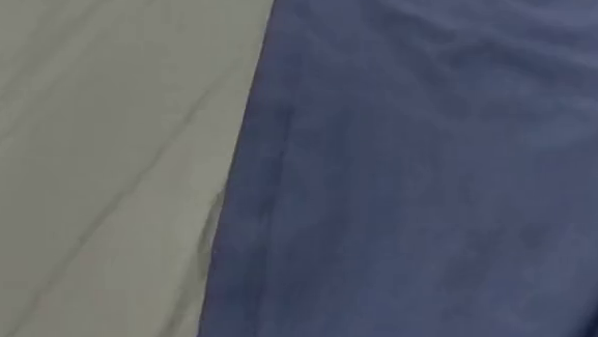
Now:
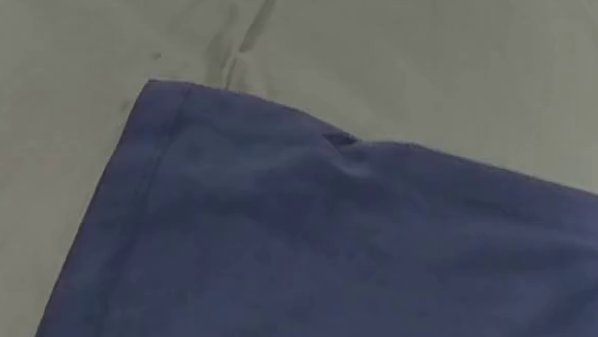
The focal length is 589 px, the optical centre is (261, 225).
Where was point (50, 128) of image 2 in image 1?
out of view
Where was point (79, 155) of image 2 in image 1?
out of view
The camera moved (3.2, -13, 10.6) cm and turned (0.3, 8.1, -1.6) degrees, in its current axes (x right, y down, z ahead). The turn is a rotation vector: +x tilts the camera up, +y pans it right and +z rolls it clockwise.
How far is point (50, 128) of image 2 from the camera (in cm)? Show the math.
In image 1: out of view, so can't triangulate
Depth ≈ 22.8 cm
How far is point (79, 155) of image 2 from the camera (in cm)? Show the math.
In image 1: out of view, so can't triangulate
Depth ≈ 22.3 cm
